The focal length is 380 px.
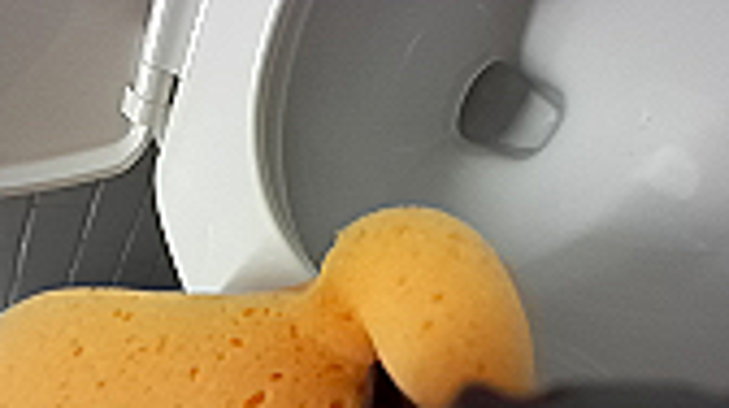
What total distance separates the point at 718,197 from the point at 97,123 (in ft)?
1.336

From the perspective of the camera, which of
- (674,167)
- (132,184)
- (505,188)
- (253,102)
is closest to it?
(253,102)

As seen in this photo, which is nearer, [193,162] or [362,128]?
[193,162]

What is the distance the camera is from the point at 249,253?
0.201m

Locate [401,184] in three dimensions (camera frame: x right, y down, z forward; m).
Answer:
(0.041, -0.020, 0.330)

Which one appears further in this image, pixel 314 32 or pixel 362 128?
pixel 362 128

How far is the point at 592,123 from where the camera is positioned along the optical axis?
299 millimetres

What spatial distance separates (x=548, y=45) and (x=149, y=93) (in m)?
0.305

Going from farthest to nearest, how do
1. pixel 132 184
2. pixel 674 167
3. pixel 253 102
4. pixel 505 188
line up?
pixel 132 184 > pixel 505 188 > pixel 674 167 > pixel 253 102

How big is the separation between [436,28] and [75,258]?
2.410 feet

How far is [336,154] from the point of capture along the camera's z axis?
0.293 metres

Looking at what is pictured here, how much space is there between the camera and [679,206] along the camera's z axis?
0.262 meters

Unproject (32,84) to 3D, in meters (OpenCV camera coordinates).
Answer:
(-0.182, -0.070, 0.213)

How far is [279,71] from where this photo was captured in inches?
8.68

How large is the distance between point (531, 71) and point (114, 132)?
33.9cm

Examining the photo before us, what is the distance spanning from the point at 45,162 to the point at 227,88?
128mm

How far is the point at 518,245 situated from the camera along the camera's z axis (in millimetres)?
305

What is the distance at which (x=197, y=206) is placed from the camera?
226mm

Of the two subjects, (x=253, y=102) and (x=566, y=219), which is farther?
(x=566, y=219)

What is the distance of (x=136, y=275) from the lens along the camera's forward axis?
0.825m

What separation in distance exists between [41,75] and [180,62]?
0.076 metres

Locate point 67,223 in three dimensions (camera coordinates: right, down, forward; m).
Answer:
(-0.485, 0.027, 0.637)

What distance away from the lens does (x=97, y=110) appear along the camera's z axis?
0.779 feet
